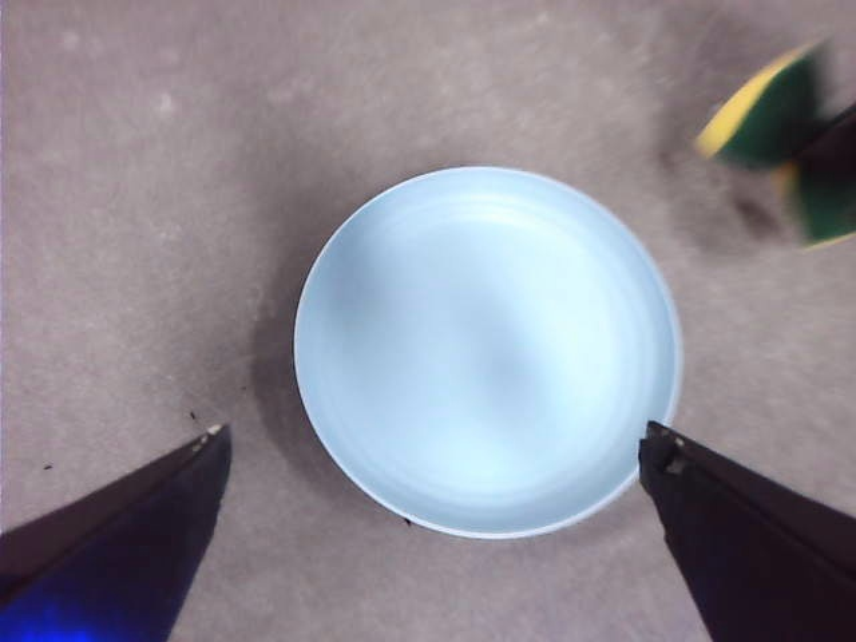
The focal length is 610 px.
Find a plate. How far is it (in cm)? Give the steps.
Location: (488, 337)
Opposite edges: (294, 352), (680, 352)
Span in pixels = 680 - 294 = 386 px
True span ≈ 20.2 cm
Distance = focal length * true span / span in pixels = 610 * 20.2 / 386 = 31.9 cm
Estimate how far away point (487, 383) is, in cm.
33.1
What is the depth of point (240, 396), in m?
0.325
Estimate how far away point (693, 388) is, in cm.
34.3
